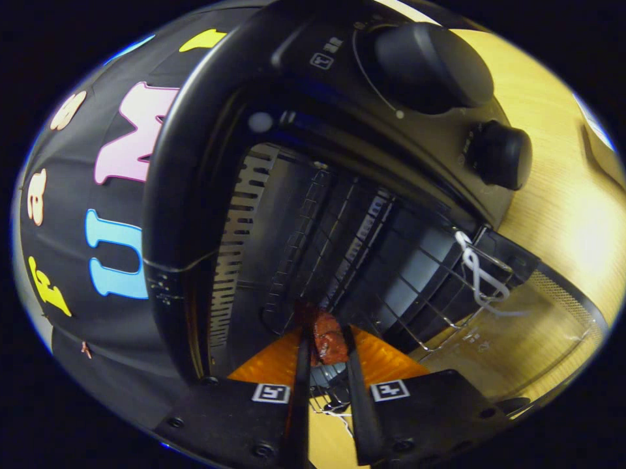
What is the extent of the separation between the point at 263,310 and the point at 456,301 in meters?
0.246

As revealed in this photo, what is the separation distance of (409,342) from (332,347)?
0.303ft

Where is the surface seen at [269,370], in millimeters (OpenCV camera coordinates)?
(-20, 69, 74)

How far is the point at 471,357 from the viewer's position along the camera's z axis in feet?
0.348

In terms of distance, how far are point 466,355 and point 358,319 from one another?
0.122m

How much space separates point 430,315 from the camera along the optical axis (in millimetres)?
139

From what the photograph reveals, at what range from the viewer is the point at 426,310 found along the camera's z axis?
0.143 metres

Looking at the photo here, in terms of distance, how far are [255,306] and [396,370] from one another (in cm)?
24.8

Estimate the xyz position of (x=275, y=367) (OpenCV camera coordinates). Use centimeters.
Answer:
(-1.8, 6.9, 7.8)

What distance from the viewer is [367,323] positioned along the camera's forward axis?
0.633ft

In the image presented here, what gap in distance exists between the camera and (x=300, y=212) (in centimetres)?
28.6

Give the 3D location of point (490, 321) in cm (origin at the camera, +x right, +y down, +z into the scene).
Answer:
(13.5, 7.5, 10.6)

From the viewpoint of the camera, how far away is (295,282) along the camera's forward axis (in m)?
0.291

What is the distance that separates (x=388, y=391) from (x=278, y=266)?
267 mm

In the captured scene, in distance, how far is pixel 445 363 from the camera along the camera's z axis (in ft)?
0.407

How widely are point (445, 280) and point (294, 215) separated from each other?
208 millimetres

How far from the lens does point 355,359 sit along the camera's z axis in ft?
0.278

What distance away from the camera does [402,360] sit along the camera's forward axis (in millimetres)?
77
